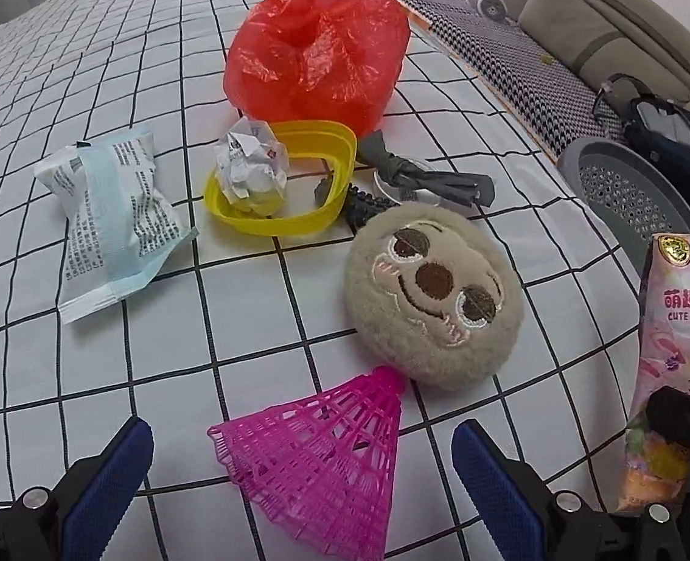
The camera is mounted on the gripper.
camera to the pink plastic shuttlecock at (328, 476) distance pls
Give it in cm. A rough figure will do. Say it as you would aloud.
Thirteen centimetres
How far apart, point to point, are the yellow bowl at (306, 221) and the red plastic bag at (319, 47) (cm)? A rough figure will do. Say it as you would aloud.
Ten centimetres
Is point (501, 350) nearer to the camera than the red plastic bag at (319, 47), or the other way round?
Point (501, 350)
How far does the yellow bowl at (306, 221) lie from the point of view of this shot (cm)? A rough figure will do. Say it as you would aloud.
Sixteen centimetres
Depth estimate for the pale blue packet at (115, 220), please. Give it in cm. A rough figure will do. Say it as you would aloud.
Fourteen centimetres
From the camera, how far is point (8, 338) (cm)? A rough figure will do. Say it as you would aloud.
Thirteen centimetres
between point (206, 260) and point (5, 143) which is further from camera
Point (5, 143)
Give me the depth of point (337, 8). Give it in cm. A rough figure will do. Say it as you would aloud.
Seventeen centimetres
